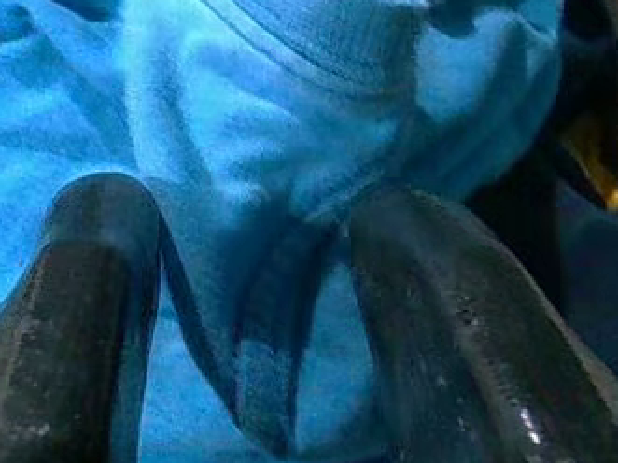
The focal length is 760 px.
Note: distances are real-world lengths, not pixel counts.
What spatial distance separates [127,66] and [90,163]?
2.2 cm

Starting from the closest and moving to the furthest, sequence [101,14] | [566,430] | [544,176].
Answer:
[566,430]
[101,14]
[544,176]

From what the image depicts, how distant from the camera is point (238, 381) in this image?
101mm

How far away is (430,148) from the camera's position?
0.15 meters

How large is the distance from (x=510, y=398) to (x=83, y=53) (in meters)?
0.10

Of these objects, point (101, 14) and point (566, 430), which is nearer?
point (566, 430)

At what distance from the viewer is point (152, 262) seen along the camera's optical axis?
0.286 ft

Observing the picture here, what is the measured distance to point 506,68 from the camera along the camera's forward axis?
174mm

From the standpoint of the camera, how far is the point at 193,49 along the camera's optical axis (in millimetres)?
115

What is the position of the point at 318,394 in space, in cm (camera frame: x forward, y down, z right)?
(10.5, 2.2, 0.1)

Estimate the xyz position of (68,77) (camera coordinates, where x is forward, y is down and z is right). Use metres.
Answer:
(0.138, -0.030, -0.046)

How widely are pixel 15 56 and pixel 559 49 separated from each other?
0.447 feet

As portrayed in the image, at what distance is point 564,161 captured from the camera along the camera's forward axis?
0.759 ft

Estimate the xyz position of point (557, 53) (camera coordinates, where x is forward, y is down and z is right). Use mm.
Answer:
(198, -46, 63)

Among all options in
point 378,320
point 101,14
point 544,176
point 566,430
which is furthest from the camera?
point 544,176

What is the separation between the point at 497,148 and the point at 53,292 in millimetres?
134

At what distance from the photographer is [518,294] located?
7.2 centimetres

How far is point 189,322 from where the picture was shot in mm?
100

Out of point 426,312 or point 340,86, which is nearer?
point 426,312

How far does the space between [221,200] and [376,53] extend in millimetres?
29

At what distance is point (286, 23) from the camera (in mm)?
106

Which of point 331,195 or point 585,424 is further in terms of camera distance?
point 331,195

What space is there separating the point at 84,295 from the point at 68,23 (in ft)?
0.28
